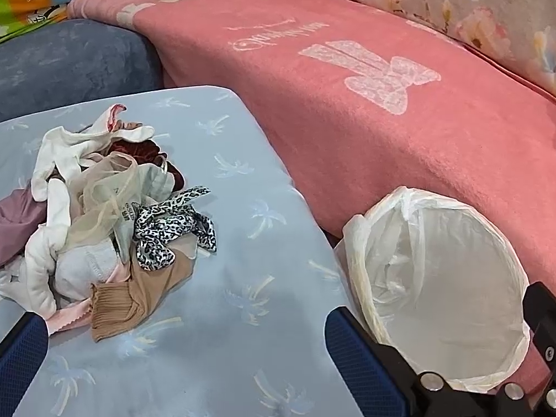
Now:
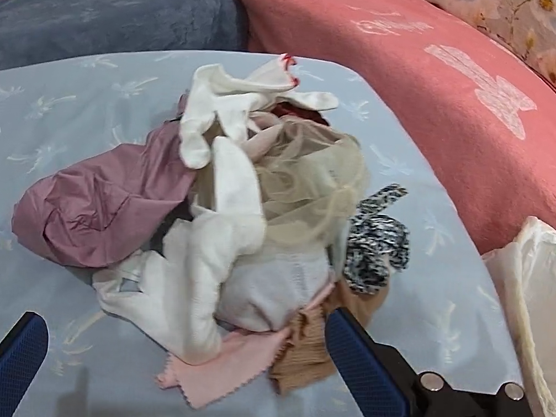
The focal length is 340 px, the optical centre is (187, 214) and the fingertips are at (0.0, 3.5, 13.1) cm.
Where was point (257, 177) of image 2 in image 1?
[71, 200]
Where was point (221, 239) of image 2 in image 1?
[37, 242]
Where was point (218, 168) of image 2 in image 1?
[49, 198]
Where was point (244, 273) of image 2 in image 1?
[61, 261]
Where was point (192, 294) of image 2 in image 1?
[26, 276]
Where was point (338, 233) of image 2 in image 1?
[119, 229]
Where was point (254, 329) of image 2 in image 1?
[76, 298]
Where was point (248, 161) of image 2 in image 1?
[66, 191]
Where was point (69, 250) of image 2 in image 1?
out of view
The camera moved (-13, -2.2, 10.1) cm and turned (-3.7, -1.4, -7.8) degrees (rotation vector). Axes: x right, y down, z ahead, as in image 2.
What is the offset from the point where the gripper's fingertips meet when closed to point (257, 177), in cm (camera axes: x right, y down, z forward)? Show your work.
Match in image 1: (71, 200)
Lens distortion: small
Corrected for the turn = (71, 200) rotated by (3.7, 1.4, 7.8) degrees = (84, 163)
Disparity in x = 84 - 257 = -173 px
Pixels from centre = 84 - 187 = -103 px
Depth = (focal length * move right - pixels from centre * move ahead) / disparity = (340 * (-13) - (-103) * 10.1) / (-173) = (-4420 - (-1040.3)) / (-173) = -3379.7 / (-173) = 19.5 cm
Right of the camera = (x - centre x) * depth / focal length = (257 - 187) * 19.5 / 340 = 4.0 cm
Down from the camera = (y - centre y) * depth / focal length = (177 - 214) * 19.5 / 340 = -2.1 cm
From the fingertips = (right, down, depth) - fingertips = (4.0, -2.1, 19.5) - (0.0, 3.5, 13.1) = (4.0, -5.6, 6.4) cm
Between the fingers? no
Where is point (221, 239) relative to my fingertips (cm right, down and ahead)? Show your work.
Match in image 1: (37, 242)
Lens distortion: too large to triangulate
Depth by eye ≈ 16.0 cm
Right of the camera = (x - centre x) * depth / focal length = (221 - 187) * 16.0 / 340 = 1.6 cm
Down from the camera = (y - centre y) * depth / focal length = (239 - 214) * 16.0 / 340 = 1.2 cm
From the fingertips = (right, down, depth) - fingertips = (1.6, 1.2, 16.0) - (0.0, 3.5, 13.1) = (1.6, -2.3, 2.9) cm
Between the fingers? no
